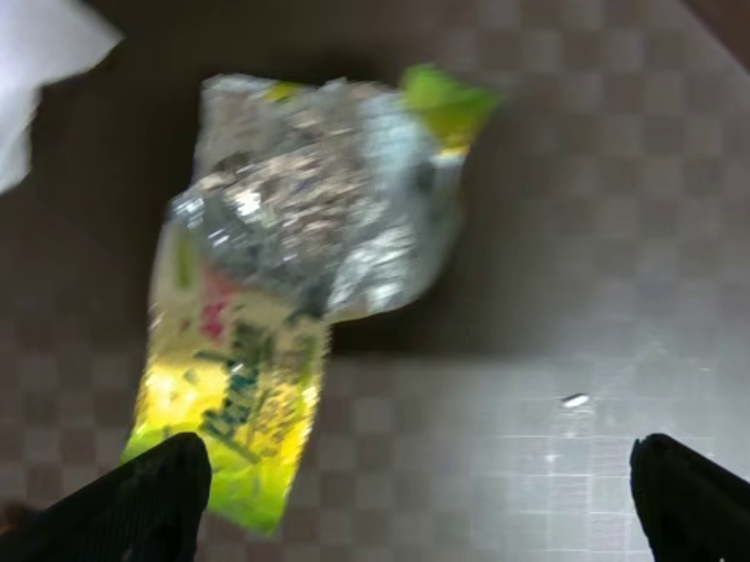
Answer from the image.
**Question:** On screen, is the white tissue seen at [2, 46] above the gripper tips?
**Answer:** yes

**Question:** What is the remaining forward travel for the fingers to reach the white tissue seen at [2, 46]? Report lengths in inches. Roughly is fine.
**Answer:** approx. 3 inches

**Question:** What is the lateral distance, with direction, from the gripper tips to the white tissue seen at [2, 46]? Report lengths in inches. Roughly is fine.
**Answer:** left: 5 inches

